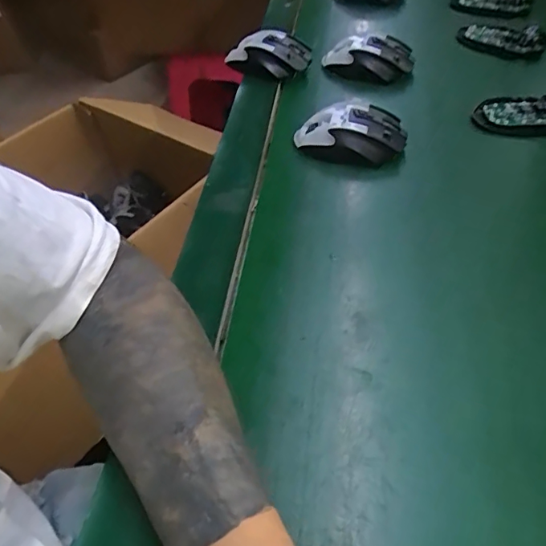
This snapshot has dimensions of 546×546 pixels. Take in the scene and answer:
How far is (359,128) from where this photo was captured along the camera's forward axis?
497 mm

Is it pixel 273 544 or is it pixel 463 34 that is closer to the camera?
pixel 273 544

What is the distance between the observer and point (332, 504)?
0.29 m

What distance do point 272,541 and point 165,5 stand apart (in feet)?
4.76

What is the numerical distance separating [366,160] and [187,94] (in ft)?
3.47

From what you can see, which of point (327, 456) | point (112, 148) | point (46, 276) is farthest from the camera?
point (112, 148)

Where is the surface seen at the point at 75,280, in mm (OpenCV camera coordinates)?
(-122, 5, 299)

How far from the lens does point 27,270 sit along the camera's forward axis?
26.6 cm

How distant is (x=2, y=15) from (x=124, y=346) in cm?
237.9

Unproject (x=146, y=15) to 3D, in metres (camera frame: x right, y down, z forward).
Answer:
(-0.366, -0.744, 1.403)

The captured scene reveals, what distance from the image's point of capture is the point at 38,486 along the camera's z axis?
43.2cm

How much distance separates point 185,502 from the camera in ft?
0.78

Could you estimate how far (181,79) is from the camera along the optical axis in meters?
1.43

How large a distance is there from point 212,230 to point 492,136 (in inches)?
13.51

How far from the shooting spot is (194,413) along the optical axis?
26.2 cm

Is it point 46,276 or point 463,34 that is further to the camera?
point 463,34

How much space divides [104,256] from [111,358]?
0.07 m

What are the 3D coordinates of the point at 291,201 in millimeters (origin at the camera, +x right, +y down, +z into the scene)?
(20, -77, 525)

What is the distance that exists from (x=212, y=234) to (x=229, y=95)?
0.97m

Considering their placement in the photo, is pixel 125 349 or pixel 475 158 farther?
pixel 475 158

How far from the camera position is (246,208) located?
1.537ft

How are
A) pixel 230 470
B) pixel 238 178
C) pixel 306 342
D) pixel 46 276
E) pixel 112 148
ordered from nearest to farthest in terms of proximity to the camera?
1. pixel 230 470
2. pixel 46 276
3. pixel 306 342
4. pixel 238 178
5. pixel 112 148

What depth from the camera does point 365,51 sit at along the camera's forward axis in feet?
2.03
